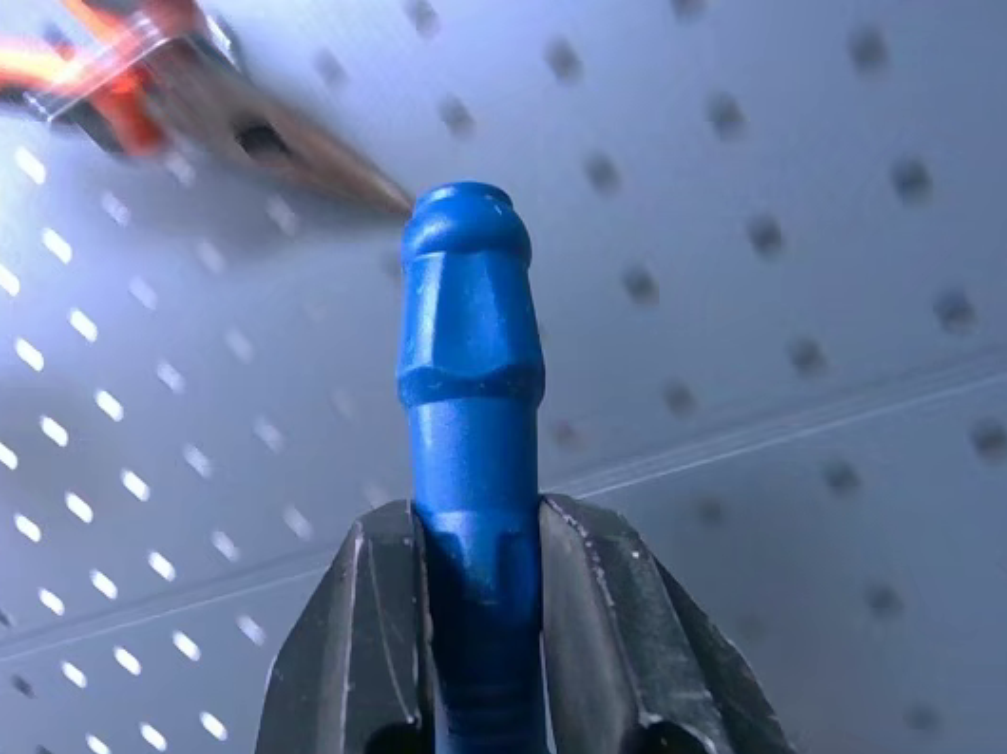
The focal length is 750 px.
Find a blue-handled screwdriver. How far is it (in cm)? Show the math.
Location: (472, 380)
Endpoints: (417, 512), (537, 510)
Size in pixels = √((537 − 417)² + (512 − 510)²) = 120 px
True size ≈ 1.5 cm
Distance from the camera = focal length × true size / size in pixels = 750 × 1.5 / 120 = 9.4 cm
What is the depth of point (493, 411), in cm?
9.6
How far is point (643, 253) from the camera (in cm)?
16.1
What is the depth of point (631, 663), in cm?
6.6
